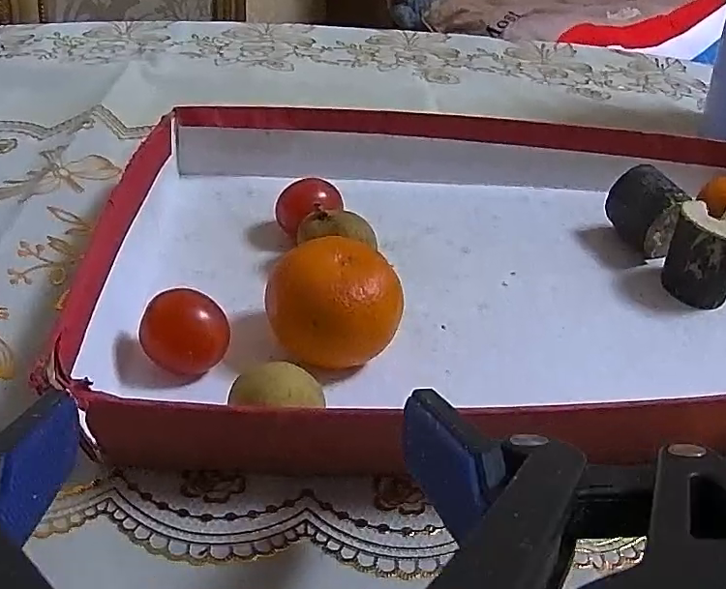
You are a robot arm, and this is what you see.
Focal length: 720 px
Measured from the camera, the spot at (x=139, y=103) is 40.9 cm away.
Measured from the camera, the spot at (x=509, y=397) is 23.6 cm away.
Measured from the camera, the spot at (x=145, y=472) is 19.3 cm away.
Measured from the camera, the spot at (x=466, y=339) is 25.9 cm away.
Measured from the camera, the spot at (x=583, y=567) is 17.9 cm away.
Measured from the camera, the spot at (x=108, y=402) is 16.8 cm away.
